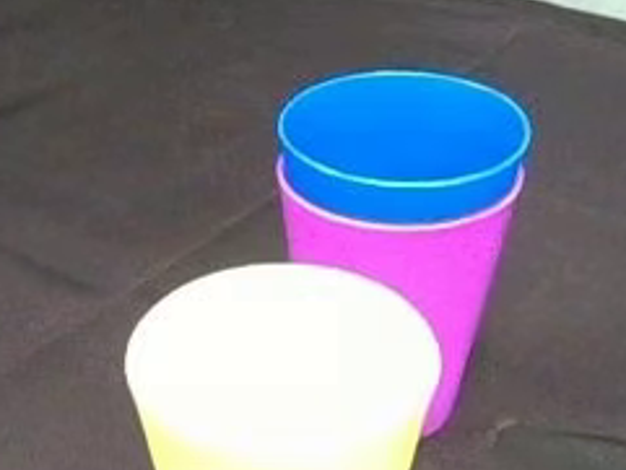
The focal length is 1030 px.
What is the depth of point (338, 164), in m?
0.29
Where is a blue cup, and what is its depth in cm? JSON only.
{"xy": [385, 146], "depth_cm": 29.6}
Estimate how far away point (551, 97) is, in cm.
47.1
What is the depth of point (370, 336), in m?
0.23
